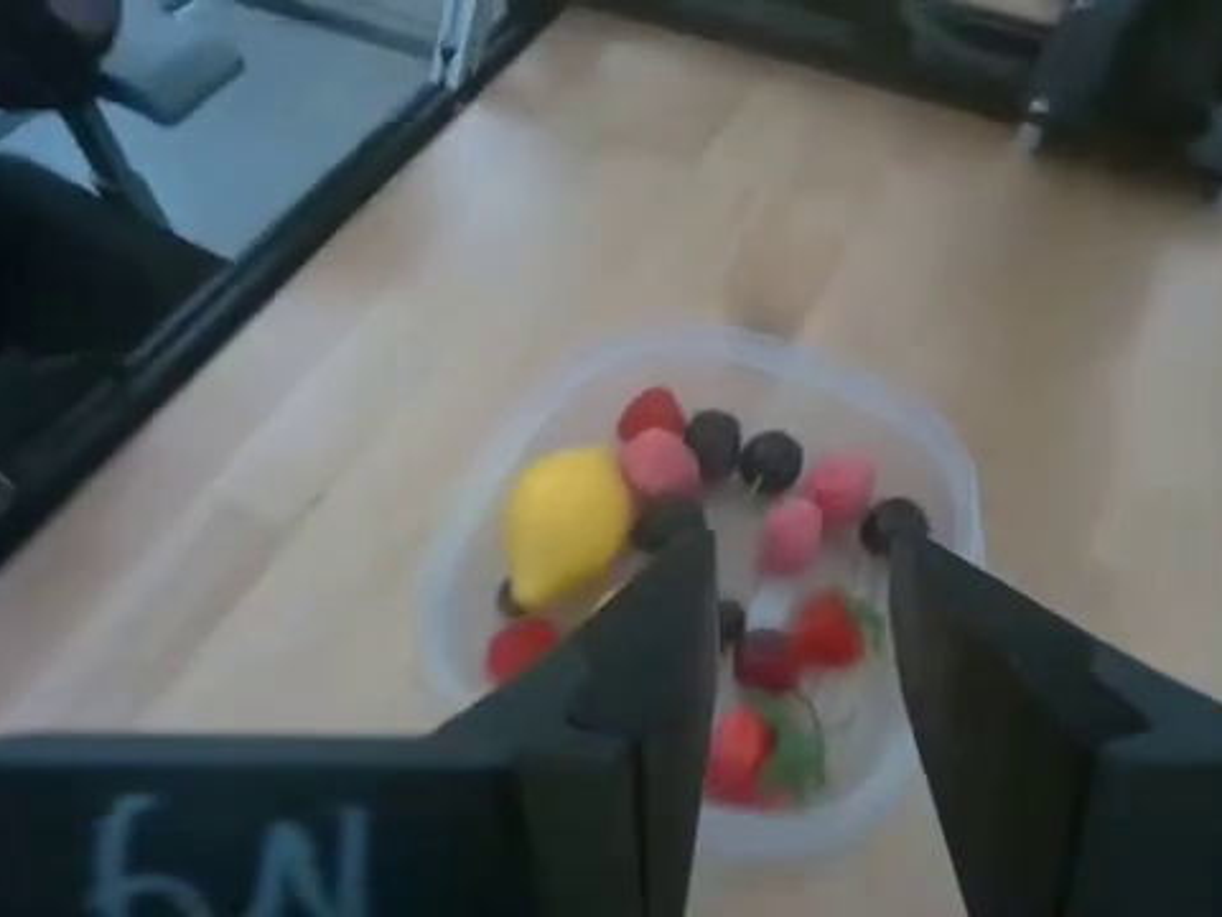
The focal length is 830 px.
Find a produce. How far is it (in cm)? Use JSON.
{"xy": [787, 538], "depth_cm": 29.8}
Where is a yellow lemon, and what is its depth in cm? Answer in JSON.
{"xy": [566, 518], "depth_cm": 27.9}
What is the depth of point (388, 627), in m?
0.304
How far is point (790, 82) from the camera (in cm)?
48.9
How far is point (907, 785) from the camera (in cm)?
27.7
